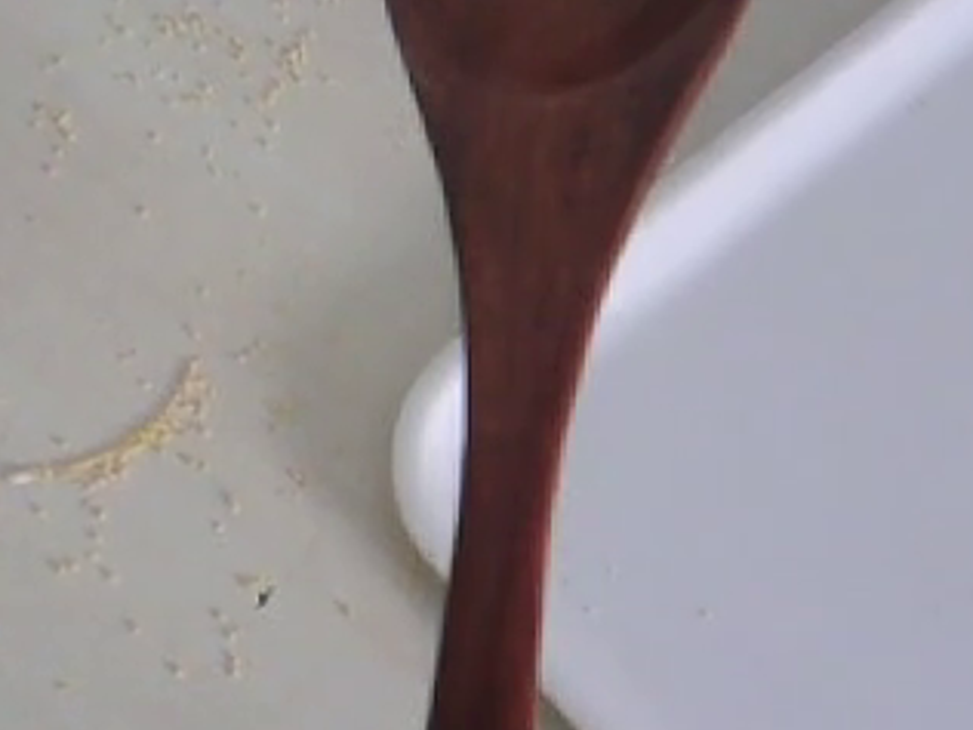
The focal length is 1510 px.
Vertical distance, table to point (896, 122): 0.0 cm
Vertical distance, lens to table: 27.6 cm
